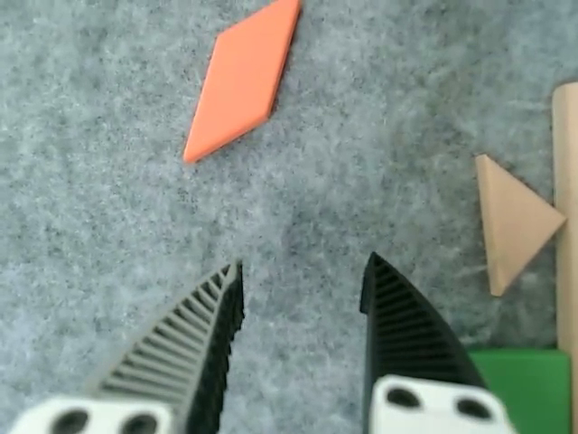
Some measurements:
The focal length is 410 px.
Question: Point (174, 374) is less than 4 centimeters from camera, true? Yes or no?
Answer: No.

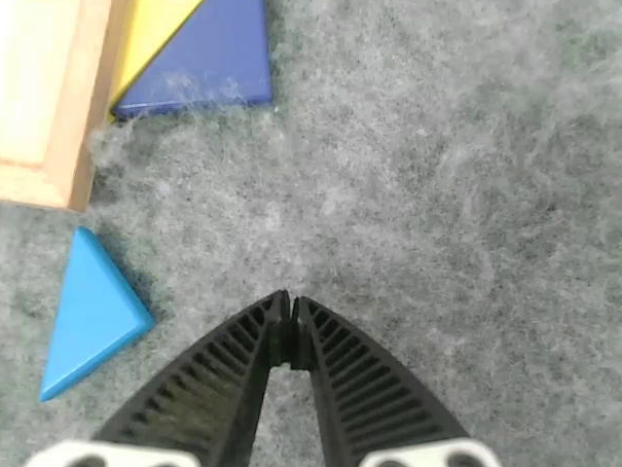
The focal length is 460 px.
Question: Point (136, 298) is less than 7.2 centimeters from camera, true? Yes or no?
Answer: No.

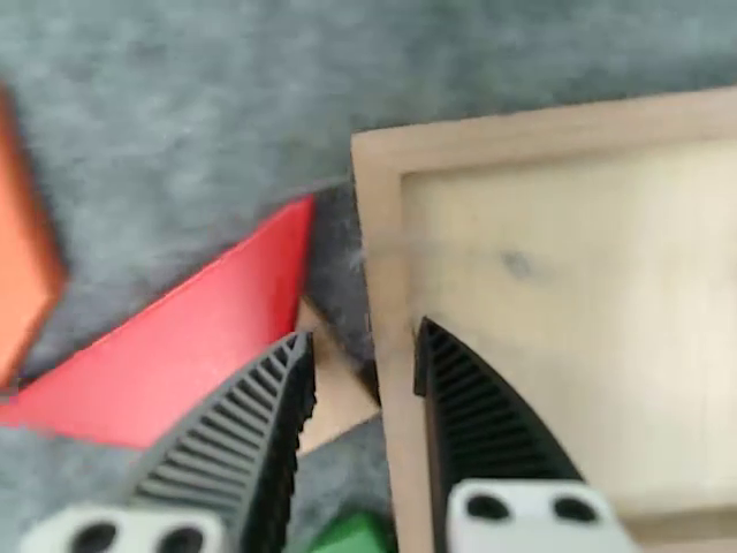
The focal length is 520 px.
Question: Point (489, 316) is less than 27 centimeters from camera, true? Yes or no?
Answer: Yes.

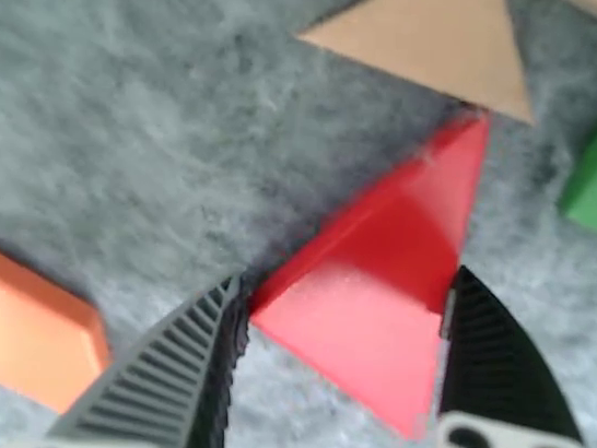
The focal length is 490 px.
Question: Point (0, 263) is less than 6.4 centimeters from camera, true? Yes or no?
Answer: No.

